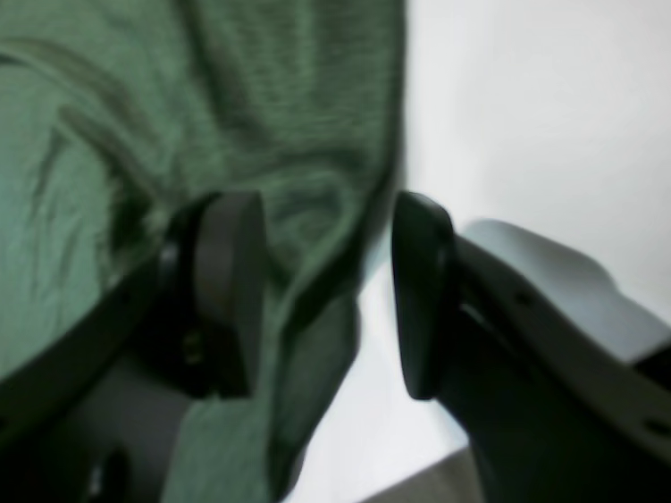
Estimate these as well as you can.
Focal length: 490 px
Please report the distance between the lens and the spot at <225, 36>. 0.192 metres
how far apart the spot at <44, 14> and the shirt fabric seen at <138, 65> 0.147 metres
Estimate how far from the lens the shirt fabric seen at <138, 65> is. 0.242 metres
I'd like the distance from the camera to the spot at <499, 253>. 0.121 metres
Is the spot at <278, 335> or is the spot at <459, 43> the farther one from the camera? The spot at <278, 335>
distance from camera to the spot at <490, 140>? 0.122 metres
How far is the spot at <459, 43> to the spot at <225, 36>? 0.104 metres
